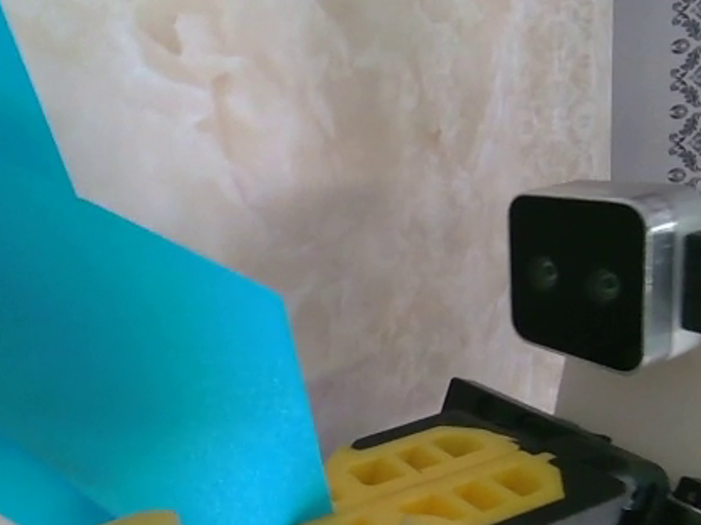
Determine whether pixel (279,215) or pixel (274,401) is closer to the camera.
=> Pixel (274,401).
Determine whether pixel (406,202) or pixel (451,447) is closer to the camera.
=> Pixel (451,447).
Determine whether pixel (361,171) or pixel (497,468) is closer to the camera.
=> Pixel (497,468).
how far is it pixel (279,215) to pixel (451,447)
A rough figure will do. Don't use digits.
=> Three inches.
